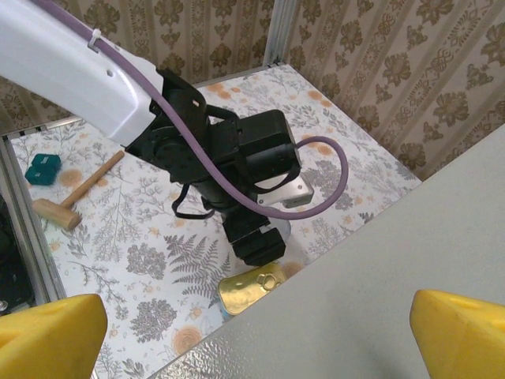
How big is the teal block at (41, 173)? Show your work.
True size ≈ 6.0 cm
Edge pixels: (36, 185), (50, 154)
Apparent size = √((50 − 36)² + (185 − 154)²) = 34 px
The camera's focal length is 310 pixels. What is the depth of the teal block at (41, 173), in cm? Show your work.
Depth = focal length × true size / apparent size = 310 × 6.0 / 34 = 54.7 cm
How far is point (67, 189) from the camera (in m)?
0.544
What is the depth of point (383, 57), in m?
0.672
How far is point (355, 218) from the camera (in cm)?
60.1
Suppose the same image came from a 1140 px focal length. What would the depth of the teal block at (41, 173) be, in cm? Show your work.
Depth = focal length × true size / apparent size = 1140 × 6.0 / 34 = 201.2 cm
